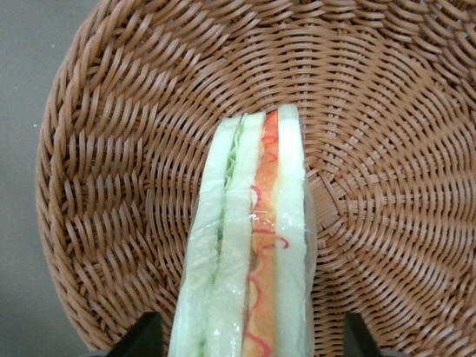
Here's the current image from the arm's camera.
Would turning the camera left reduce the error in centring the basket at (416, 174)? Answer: no
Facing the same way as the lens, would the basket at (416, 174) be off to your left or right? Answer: right
